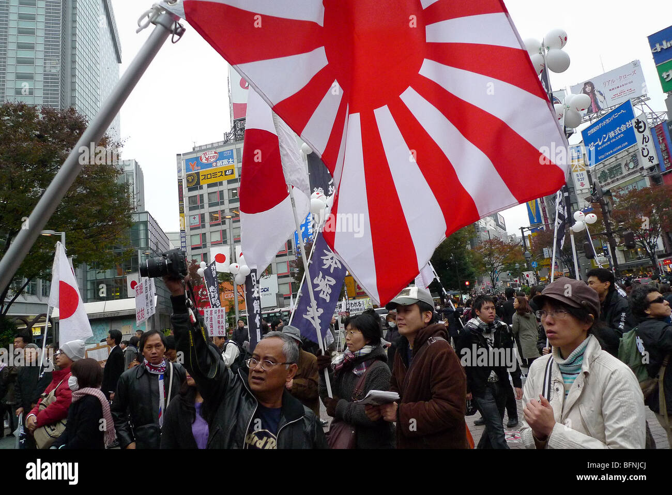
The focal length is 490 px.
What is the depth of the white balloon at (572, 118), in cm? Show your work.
Edges: (570, 108), (570, 128)
Actual size ~ 24.0 cm
Size in the image = 128 - 108 = 20 px
Depth = focal length * actual size / size in the image = 490 * 24.0 / 20 = 588.0 cm
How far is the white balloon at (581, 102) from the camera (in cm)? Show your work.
Edges: (569, 102), (591, 102)
Actual size ~ 30.4 cm
Size in the image = 591 - 569 = 22 px
Depth = focal length * actual size / size in the image = 490 * 30.4 / 22 = 677.1 cm
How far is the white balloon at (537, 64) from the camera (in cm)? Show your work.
Edges: (532, 54), (539, 74)
Actual size ~ 24.0 cm
Size in the image = sqrt((539 - 532)**2 + (74 - 54)**2) = 21 px
Depth = focal length * actual size / size in the image = 490 * 24.0 / 21 = 560.0 cm
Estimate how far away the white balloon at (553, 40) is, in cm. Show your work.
Edges: (543, 39), (567, 39)
Actual size ~ 26.9 cm
Size in the image = 567 - 543 = 24 px
Depth = focal length * actual size / size in the image = 490 * 26.9 / 24 = 549.2 cm
